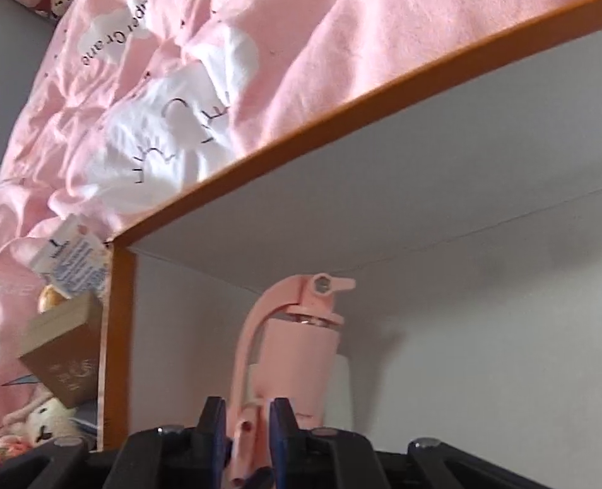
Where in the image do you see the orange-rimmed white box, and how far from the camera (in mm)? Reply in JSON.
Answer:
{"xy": [382, 200], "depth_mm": 199}

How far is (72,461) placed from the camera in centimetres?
7.2

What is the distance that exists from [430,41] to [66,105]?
647 mm

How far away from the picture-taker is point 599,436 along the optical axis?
0.159 metres

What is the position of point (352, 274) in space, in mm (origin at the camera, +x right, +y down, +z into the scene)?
(29, 17, 265)

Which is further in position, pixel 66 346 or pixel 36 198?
pixel 36 198

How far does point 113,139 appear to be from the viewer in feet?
1.396

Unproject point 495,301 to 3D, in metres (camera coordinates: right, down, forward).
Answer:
(0.093, 0.025, 0.211)

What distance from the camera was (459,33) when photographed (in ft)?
0.675

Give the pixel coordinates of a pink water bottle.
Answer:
[292, 358]

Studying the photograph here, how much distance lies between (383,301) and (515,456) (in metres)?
0.106

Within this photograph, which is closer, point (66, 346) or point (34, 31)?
point (66, 346)

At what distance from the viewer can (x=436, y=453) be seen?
0.083 metres

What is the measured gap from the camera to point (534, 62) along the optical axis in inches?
4.91

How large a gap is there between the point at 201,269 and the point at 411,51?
0.162 meters

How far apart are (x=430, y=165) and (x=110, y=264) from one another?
0.153 metres

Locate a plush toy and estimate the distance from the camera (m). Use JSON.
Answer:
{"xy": [43, 419], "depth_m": 0.293}

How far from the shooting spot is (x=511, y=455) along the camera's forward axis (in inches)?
7.07

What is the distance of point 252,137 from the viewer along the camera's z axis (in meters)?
0.292

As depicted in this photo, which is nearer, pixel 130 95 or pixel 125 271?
pixel 125 271
